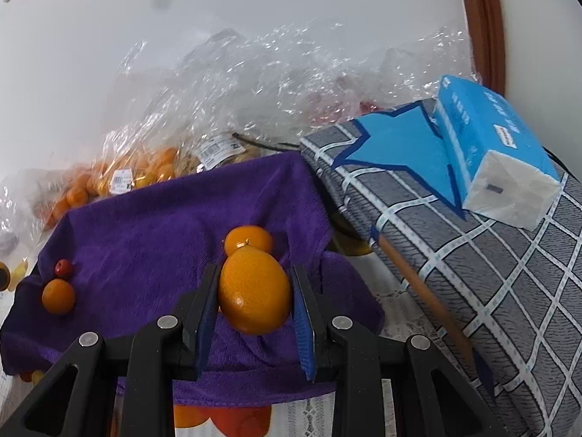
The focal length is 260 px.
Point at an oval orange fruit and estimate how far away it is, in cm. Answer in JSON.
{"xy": [255, 299], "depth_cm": 9.7}
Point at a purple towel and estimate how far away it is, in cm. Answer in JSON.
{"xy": [139, 249], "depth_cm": 25.8}
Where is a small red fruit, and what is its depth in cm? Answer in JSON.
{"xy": [65, 268], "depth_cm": 24.3}
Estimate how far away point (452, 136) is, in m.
0.183
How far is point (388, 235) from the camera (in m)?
0.146
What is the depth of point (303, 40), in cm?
32.6
